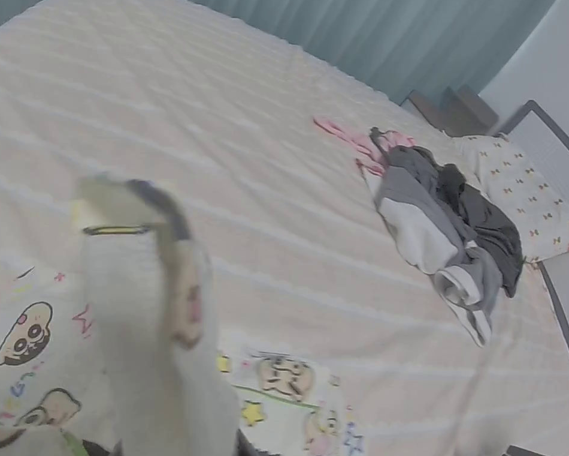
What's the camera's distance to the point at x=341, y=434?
roughly 27.6 cm
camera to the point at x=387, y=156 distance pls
roughly 73.9 cm
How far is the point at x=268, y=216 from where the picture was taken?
roughly 42.8 cm
